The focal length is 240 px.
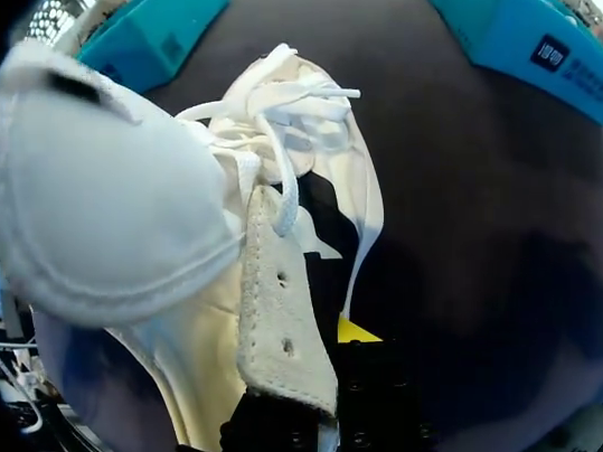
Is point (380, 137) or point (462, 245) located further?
point (380, 137)

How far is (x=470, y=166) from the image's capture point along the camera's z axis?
161 millimetres

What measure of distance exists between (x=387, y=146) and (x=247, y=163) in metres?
0.127

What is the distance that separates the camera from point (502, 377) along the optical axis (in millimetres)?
114

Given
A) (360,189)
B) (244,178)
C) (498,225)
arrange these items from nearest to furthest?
(244,178) < (360,189) < (498,225)

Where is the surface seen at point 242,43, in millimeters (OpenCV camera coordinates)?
(-93, -257, 252)

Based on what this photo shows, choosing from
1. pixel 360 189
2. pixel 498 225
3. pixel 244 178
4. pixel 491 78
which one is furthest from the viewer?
pixel 491 78

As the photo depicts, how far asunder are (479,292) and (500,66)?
11.10 inches

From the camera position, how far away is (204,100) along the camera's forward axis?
233 millimetres

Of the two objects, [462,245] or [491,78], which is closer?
[462,245]

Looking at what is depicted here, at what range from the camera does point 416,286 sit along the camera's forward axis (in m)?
0.151

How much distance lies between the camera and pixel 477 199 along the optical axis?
154 millimetres

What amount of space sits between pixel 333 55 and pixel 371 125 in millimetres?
114

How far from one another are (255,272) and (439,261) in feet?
0.457

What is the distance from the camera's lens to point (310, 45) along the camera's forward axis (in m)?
0.226

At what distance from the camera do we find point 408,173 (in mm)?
170

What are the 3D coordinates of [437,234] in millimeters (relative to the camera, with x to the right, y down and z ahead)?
(102, 6, 155)

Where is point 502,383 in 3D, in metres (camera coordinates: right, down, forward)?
(0.170, 0.140, 0.112)

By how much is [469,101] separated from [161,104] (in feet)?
1.239

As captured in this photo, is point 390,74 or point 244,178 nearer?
point 244,178

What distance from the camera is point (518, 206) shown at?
143 mm

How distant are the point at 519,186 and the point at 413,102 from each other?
132mm

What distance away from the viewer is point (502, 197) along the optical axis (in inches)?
5.85
